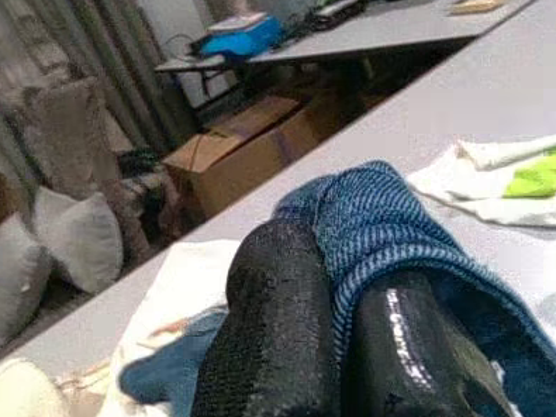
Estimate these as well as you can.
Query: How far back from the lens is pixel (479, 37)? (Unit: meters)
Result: 0.960 meters.
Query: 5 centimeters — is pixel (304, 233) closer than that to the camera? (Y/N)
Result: N
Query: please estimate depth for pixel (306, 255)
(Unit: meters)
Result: The camera is 0.075 meters from pixel (306, 255).
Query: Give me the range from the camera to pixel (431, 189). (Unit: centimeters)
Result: Around 57.7 centimeters.
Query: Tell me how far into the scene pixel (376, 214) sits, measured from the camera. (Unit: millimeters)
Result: About 83 millimeters from the camera.
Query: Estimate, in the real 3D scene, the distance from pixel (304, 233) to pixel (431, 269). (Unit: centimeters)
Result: Around 1.8 centimeters.
